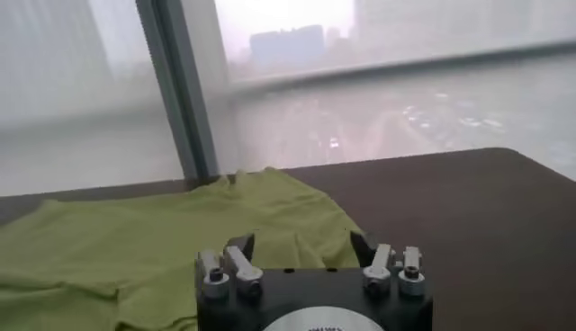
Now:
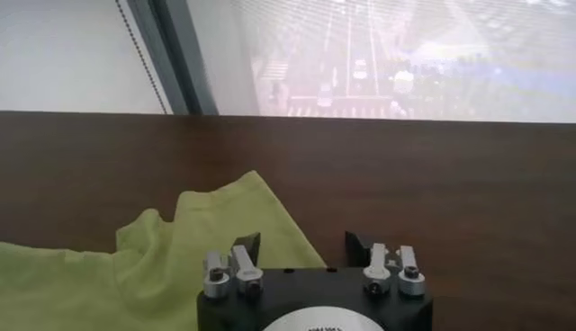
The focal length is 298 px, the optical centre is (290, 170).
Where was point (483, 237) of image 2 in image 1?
[384, 198]
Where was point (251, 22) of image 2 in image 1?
[246, 125]
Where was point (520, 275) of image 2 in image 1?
[401, 207]
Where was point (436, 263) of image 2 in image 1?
[358, 210]
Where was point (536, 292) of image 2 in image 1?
[408, 211]
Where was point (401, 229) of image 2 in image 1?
[341, 201]
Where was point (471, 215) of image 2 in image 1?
[379, 191]
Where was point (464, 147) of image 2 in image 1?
[378, 168]
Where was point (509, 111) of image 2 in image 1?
hidden
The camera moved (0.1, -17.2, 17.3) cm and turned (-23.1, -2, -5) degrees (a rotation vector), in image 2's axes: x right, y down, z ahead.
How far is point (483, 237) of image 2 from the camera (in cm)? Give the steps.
Match in image 1: (384, 198)
Lens distortion: small
Without the rotation = (384, 198) rotated by (23.1, 2, 5) degrees = (402, 84)
Shift in y = 84 - 237 = -153 px
Pixels from centre = 84 - 170 = -86 px
Depth = (focal length * move down - pixels from centre * move ahead) / shift = (298 * (-17.2) - (-86) * 17.3) / (-153) = (-5125.6 - (-1487.8)) / (-153) = -3637.8 / (-153) = 23.8 cm
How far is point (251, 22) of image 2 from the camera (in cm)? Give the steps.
Match in image 1: (246, 125)
Lens distortion: small
Without the rotation = (246, 125) rotated by (23.1, 2, 5) degrees = (261, -17)
Shift in y = -17 - 22 = -39 px
Pixels from centre = -17 - 170 = -187 px
Depth = (focal length * move down - pixels from centre * move ahead) / shift = (298 * (-17.2) - (-187) * 17.3) / (-39) = (-5125.6 - (-3235.1)) / (-39) = -1890.5 / (-39) = 48.5 cm
